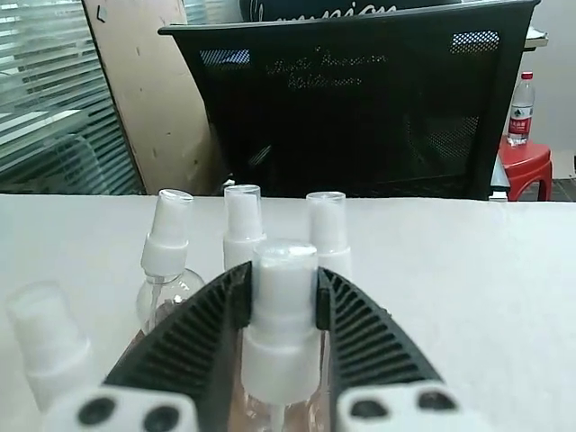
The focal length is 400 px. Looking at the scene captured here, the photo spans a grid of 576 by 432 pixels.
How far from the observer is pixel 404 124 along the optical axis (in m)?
0.618

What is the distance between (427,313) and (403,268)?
59mm

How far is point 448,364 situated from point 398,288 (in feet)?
0.277

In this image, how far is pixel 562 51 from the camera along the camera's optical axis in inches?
69.22

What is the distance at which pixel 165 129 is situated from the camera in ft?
4.365

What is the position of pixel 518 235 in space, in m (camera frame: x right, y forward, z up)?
(0.221, 0.406, -0.019)

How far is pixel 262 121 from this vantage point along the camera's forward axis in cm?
67.3

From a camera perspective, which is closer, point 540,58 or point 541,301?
point 541,301

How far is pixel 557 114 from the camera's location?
1.879 m

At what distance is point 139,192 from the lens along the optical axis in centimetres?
126.4

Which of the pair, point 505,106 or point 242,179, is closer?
point 505,106

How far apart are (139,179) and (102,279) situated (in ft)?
2.900

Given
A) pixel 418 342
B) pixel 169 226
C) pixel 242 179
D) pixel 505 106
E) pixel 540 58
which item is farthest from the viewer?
pixel 540 58

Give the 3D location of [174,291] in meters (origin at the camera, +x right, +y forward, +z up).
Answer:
(-0.066, 0.219, -0.040)

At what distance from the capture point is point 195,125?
1.508 meters

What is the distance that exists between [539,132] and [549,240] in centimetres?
183.2

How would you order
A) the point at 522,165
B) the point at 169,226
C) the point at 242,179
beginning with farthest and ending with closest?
the point at 522,165 → the point at 242,179 → the point at 169,226

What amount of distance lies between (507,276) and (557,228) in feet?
0.341

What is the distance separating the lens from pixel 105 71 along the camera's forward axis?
3.594 feet

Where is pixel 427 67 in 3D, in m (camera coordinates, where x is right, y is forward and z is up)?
(0.173, 0.542, 0.199)

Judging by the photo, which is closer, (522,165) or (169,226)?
(169,226)

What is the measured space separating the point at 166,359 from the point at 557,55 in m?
2.174

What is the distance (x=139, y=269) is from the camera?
16.48 inches
